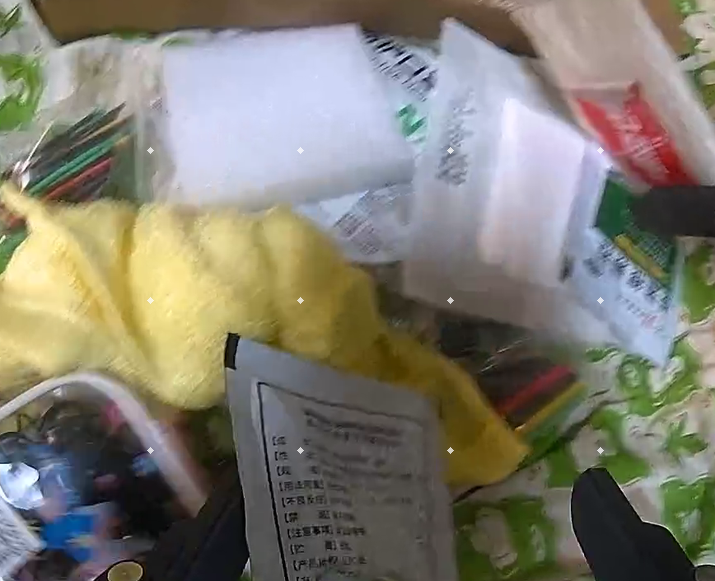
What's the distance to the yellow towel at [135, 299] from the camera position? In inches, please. 4.6 inches
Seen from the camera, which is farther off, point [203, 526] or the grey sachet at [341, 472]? the grey sachet at [341, 472]
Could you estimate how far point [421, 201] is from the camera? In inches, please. 6.7 inches
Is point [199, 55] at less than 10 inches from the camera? yep
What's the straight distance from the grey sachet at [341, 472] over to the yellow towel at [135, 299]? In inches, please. 2.8 inches
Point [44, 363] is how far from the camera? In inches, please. 4.1 inches
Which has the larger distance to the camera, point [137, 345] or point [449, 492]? point [449, 492]
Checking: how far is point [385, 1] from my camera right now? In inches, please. 6.8 inches
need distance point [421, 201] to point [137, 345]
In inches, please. 4.1 inches
